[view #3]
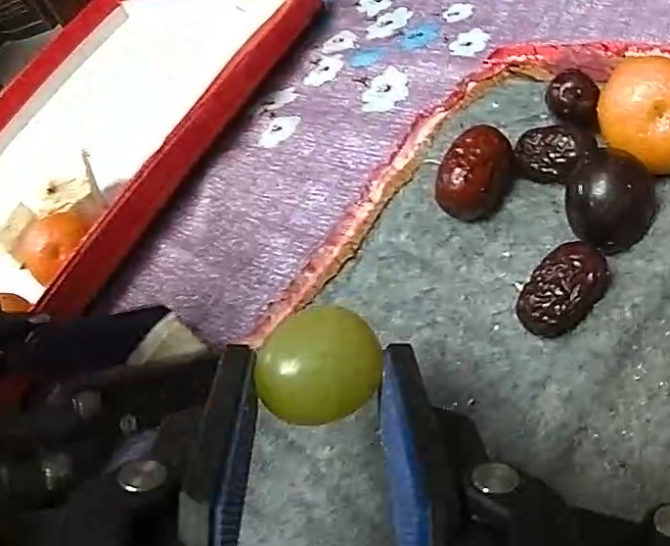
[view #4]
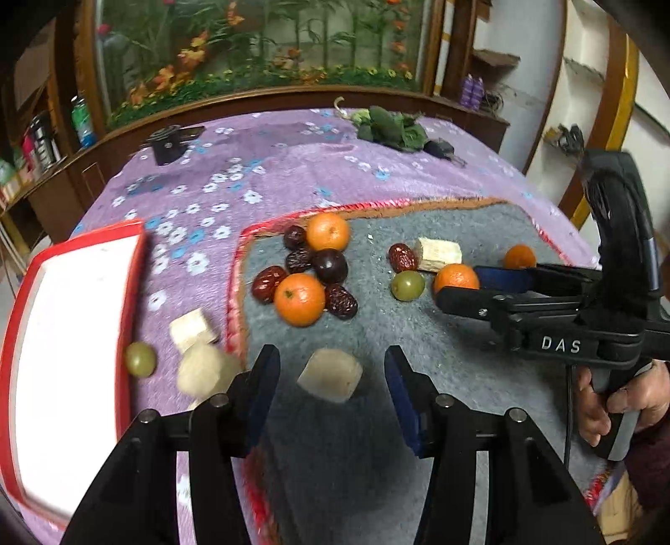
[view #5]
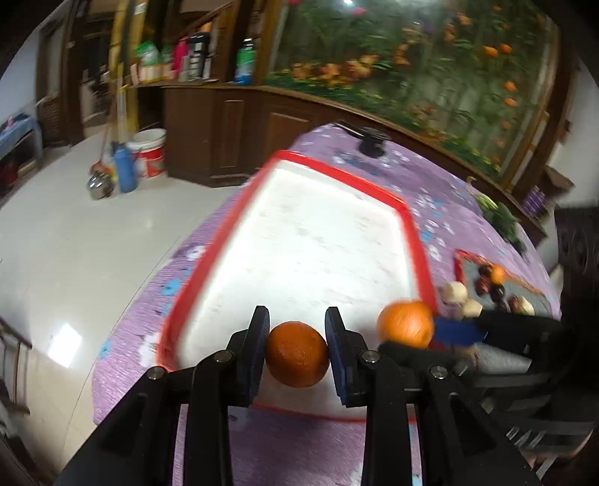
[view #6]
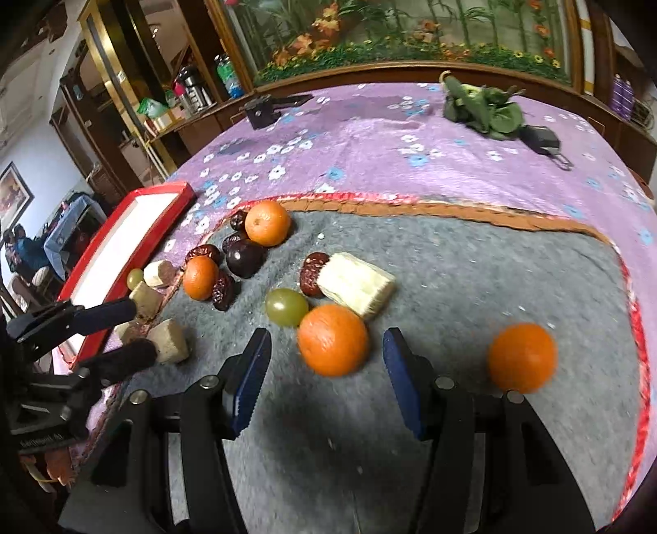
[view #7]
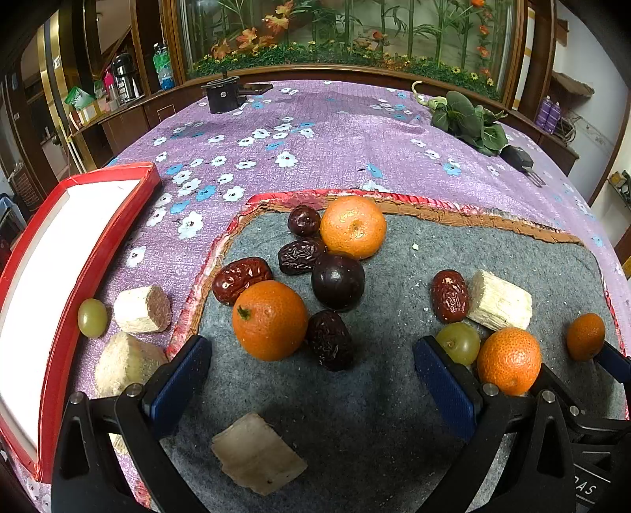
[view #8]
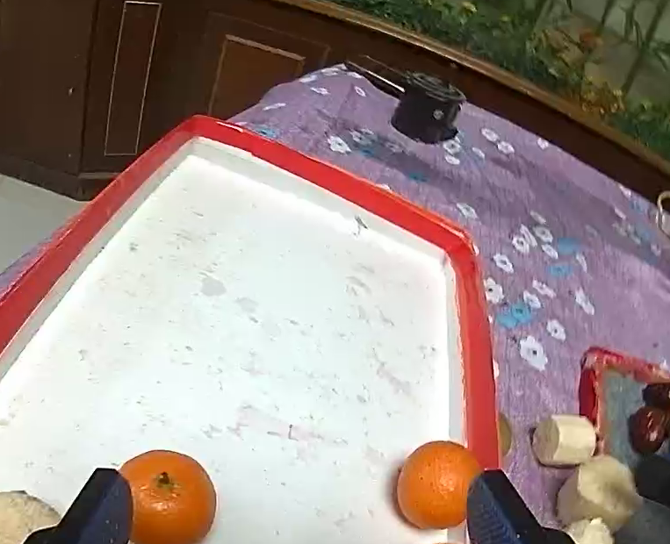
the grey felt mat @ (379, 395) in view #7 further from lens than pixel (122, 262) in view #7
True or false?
False.
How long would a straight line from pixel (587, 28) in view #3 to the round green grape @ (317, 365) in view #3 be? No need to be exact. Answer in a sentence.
The round green grape @ (317, 365) in view #3 lies at a distance from pixel (587, 28) in view #3 of about 200 millimetres.
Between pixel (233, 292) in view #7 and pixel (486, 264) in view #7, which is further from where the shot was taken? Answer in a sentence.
In terms of distance to the camera, between pixel (486, 264) in view #7 and pixel (233, 292) in view #7 the larger belongs to pixel (486, 264) in view #7.
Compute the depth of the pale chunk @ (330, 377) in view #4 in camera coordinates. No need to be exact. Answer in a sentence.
From where the picture was taken, the pale chunk @ (330, 377) in view #4 is about 131 millimetres away.
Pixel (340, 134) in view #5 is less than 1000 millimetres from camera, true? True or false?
True.
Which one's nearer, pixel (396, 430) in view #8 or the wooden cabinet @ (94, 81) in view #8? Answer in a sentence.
Comparing pixel (396, 430) in view #8 with the wooden cabinet @ (94, 81) in view #8, the nearer to the camera is pixel (396, 430) in view #8.
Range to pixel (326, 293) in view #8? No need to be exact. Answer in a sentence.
Relative to the camera, pixel (326, 293) in view #8 sits at a depth of 291 millimetres.
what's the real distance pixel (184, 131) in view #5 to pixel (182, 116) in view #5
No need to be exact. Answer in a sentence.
The estimated distance from pixel (182, 116) in view #5 to pixel (184, 131) in view #5 is 111 millimetres.
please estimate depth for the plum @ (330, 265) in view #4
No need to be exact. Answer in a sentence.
From the lens, the plum @ (330, 265) in view #4 is about 187 millimetres away.
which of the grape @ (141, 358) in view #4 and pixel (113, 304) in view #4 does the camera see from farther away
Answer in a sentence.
Of the grape @ (141, 358) in view #4 and pixel (113, 304) in view #4, the more distant from the viewpoint is pixel (113, 304) in view #4.
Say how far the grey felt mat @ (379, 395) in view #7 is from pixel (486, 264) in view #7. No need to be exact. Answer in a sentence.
Measured in 3D, the distance from the grey felt mat @ (379, 395) in view #7 to pixel (486, 264) in view #7 is 115 millimetres.
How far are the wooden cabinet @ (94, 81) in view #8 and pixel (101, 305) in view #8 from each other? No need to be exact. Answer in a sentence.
The distance separating the wooden cabinet @ (94, 81) in view #8 and pixel (101, 305) in view #8 is roughly 1357 millimetres.
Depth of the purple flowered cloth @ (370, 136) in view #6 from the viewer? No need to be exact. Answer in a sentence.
Along the camera's viewing axis, the purple flowered cloth @ (370, 136) in view #6 is 290 millimetres out.
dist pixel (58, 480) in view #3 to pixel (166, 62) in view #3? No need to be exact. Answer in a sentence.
Pixel (166, 62) in view #3 lies at a distance from pixel (58, 480) in view #3 of about 291 millimetres.
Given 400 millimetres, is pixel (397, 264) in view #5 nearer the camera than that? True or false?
True.
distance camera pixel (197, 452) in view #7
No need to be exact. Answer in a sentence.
Looking through the camera, pixel (197, 452) in view #7 is about 76 millimetres away.
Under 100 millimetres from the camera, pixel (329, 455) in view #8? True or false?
False.
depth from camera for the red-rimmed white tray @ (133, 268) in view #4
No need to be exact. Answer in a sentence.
The red-rimmed white tray @ (133, 268) in view #4 lies at roughly 173 millimetres from the camera.
